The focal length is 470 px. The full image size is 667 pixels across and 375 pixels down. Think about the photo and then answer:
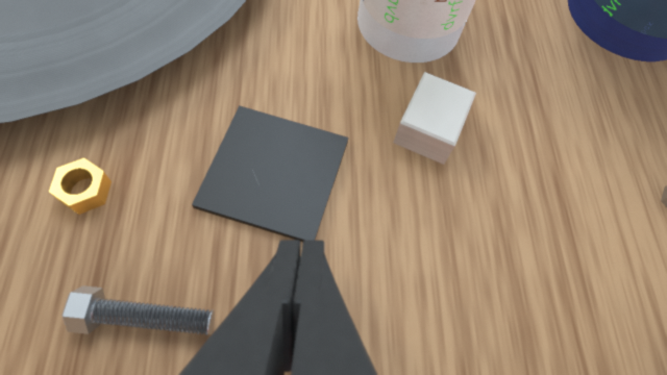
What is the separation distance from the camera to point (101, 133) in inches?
7.14

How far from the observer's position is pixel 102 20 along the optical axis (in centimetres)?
19.7

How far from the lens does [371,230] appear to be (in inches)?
6.77

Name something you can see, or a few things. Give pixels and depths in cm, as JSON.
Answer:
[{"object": "block", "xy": [435, 118], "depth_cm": 17.7}, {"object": "tile", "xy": [272, 174], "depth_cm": 17.5}, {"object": "bolt", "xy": [103, 311], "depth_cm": 14.3}, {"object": "nut", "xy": [75, 176], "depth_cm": 16.9}]

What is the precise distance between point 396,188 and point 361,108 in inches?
1.52

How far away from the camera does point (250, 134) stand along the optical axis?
18.2 cm

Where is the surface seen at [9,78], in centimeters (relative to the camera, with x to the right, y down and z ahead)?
(-12.1, -4.1, 17.5)

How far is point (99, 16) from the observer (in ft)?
0.654

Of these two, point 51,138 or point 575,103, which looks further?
point 575,103

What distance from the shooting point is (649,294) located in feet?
0.555

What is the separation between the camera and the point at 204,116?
188mm

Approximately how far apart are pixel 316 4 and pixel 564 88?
0.120m

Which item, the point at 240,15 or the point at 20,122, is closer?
the point at 20,122

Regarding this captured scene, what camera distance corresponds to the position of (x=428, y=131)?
0.571ft

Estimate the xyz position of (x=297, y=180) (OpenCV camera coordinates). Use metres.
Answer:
(-0.014, -0.003, 0.175)

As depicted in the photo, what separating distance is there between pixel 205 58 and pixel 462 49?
0.378 feet

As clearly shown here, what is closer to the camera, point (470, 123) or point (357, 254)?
point (357, 254)

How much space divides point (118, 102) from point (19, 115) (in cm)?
3.5
